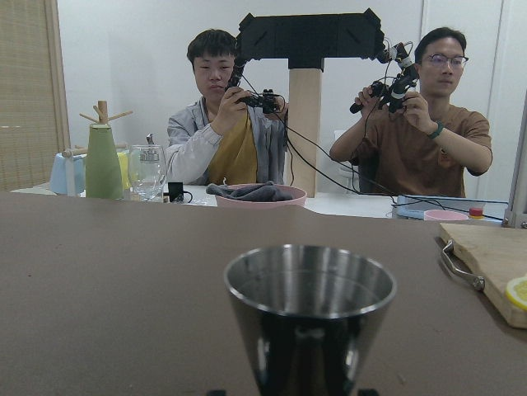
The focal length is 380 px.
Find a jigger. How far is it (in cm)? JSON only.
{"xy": [310, 304], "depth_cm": 12.6}
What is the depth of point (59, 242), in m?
0.470
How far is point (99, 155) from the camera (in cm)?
74.4
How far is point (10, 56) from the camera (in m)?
1.620
